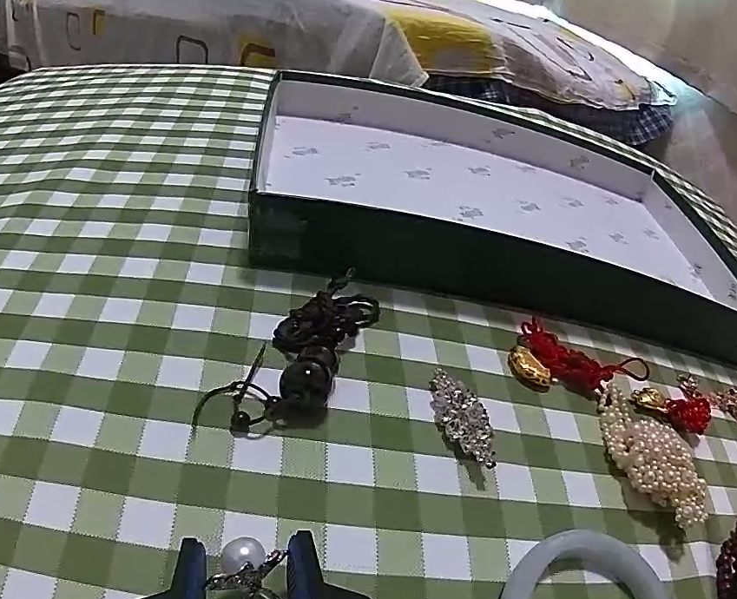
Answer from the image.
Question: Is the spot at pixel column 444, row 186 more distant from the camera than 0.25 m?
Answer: yep

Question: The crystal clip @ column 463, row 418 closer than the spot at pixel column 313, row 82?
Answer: yep

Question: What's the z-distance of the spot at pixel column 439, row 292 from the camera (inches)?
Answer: About 9.6 in.

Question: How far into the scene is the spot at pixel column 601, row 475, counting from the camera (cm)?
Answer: Around 18.2 cm.

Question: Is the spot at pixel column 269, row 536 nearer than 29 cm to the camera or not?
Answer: yep

